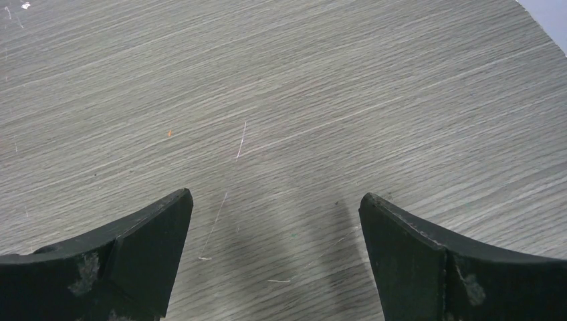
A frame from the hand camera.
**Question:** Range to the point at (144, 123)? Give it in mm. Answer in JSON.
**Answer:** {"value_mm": 214}

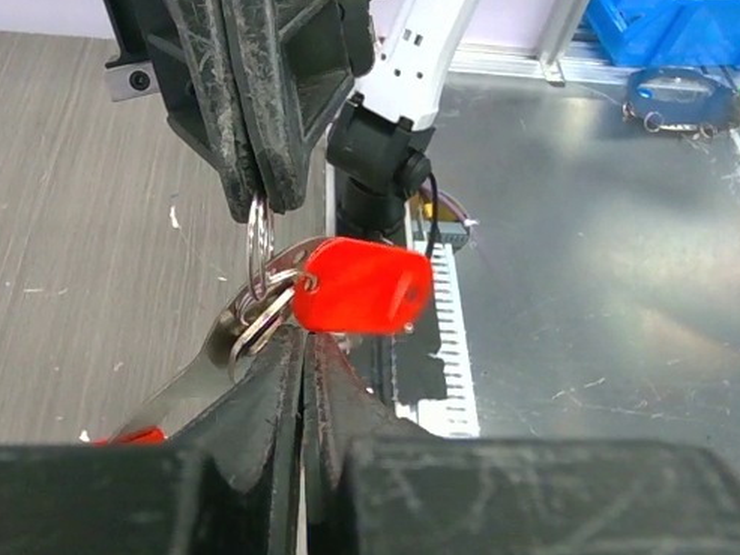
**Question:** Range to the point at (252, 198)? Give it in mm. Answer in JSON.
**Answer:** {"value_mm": 118}

